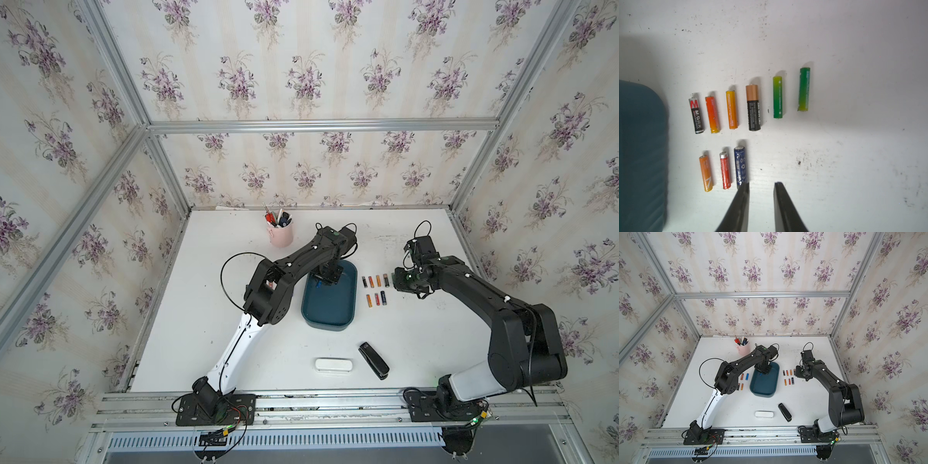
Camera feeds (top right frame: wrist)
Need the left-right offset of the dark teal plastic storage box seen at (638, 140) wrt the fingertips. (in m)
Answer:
Left 0.12 meters
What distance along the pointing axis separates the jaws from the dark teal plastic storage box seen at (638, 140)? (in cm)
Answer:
4 centimeters
